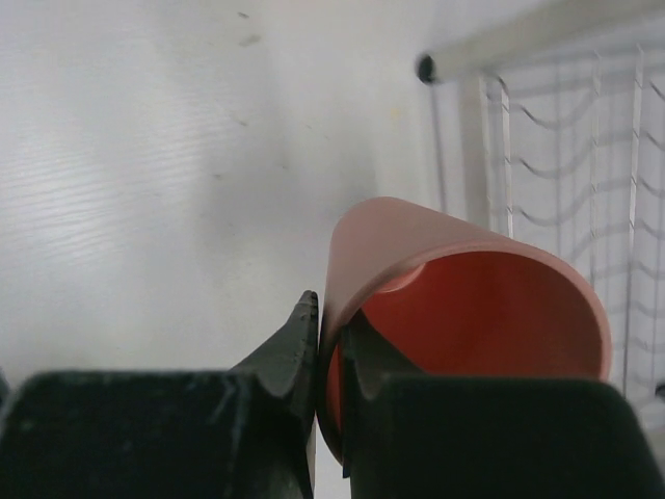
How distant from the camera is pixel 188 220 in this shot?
29.9 cm

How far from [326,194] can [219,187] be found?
0.268 feet

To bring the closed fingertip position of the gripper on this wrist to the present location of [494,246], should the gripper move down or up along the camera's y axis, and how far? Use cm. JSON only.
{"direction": "up", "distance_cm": 1.9}

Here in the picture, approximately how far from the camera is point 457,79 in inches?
12.87

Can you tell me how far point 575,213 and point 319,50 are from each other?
28.0 centimetres

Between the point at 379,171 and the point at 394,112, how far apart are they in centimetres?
4.7

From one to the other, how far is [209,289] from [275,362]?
0.809 feet

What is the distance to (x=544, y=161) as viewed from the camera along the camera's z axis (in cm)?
36.4

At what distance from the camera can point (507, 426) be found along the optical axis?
0.03 meters

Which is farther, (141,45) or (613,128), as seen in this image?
(613,128)

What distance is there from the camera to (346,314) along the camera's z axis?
0.11 m

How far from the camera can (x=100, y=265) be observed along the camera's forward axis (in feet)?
0.95

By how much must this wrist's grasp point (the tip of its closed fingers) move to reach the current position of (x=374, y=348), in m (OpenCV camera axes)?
(0.011, 0.004, -0.057)

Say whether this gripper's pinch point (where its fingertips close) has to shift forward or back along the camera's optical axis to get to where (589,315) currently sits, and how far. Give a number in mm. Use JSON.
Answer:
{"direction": "back", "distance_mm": 30}

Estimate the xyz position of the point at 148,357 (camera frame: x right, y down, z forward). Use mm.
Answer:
(-145, 82, 313)

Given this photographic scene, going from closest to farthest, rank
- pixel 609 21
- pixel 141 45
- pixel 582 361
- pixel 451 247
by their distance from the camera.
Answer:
pixel 451 247, pixel 582 361, pixel 609 21, pixel 141 45

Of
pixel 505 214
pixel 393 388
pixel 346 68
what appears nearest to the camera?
pixel 393 388

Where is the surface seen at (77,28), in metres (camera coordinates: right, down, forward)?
(-0.165, -0.144, 0.257)

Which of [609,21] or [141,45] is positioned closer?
[609,21]

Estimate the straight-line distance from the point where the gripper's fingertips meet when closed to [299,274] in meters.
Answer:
0.18

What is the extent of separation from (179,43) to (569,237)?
0.38 m

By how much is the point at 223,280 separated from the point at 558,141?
31.7 centimetres

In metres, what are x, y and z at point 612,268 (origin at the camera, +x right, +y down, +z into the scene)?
(0.285, 0.017, 0.410)

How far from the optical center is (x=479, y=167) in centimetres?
34.9

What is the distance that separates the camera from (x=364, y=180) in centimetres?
32.6

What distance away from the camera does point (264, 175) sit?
1.003 ft
